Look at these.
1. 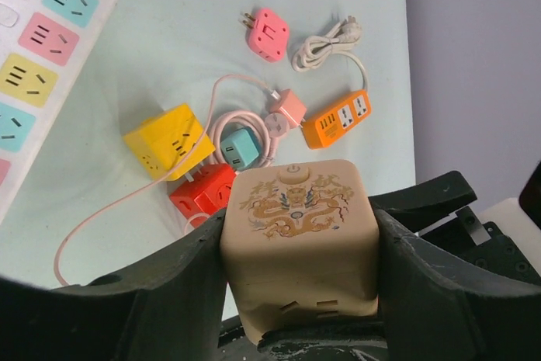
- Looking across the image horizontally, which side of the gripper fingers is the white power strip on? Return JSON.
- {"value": "left"}
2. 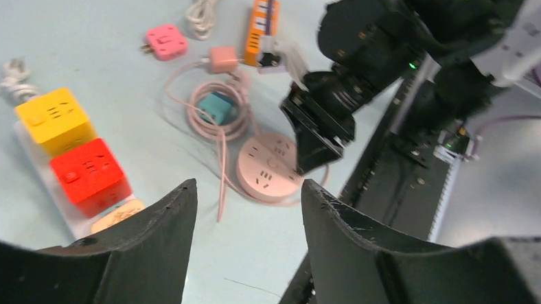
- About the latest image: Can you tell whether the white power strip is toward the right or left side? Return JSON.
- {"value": "left"}
